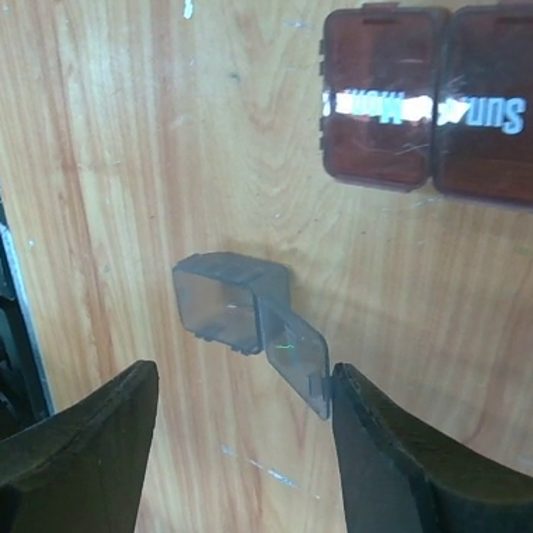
* **est. length of the lid at x=380, y=48:** 0.038 m
* **the lid at x=380, y=48 depth from viewpoint:** 0.118 m
